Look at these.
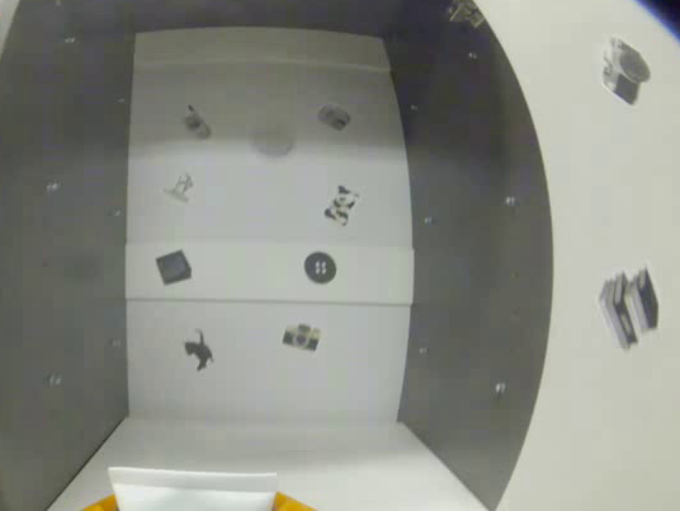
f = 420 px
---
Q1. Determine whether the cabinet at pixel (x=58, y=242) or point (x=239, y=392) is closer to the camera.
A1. The nearer to the camera, of the cabinet at pixel (x=58, y=242) and point (x=239, y=392), is the cabinet at pixel (x=58, y=242).

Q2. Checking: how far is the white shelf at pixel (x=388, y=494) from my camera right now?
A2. The z-distance from the camera to the white shelf at pixel (x=388, y=494) is 294 mm.

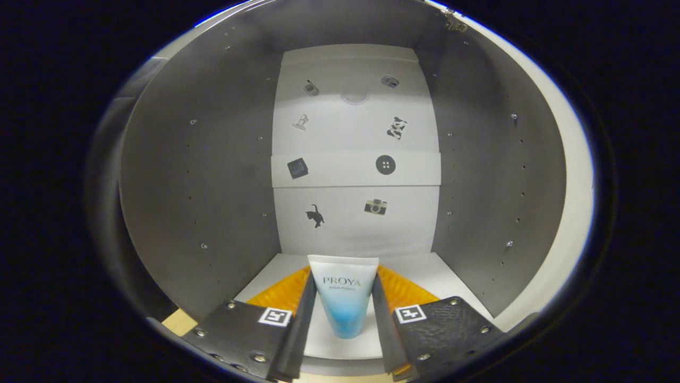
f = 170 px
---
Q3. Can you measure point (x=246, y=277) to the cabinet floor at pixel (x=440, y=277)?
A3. Measured point to point, point (x=246, y=277) and the cabinet floor at pixel (x=440, y=277) are 316 mm apart.

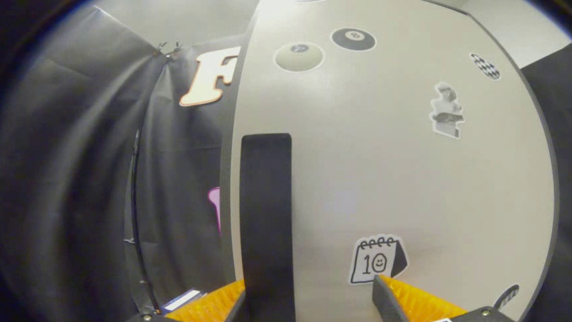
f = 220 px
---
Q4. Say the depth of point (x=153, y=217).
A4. From where the picture was taken, point (x=153, y=217) is about 673 mm away.

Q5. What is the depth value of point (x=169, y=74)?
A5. The picture puts point (x=169, y=74) at a depth of 809 mm.

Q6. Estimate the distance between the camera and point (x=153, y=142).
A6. Seen from the camera, point (x=153, y=142) lies at a depth of 739 mm.

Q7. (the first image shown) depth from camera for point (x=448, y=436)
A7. The picture puts point (x=448, y=436) at a depth of 364 mm.

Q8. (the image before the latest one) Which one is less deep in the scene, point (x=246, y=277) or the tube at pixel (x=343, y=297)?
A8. Between the tube at pixel (x=343, y=297) and point (x=246, y=277), the nearer to the camera turns out to be the tube at pixel (x=343, y=297).

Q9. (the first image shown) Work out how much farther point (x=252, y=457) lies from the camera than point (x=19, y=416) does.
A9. Measured from the camera, point (x=252, y=457) sits behind point (x=19, y=416) by 170 mm.

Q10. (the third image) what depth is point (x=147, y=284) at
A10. The distance from the camera to point (x=147, y=284) is 595 mm.

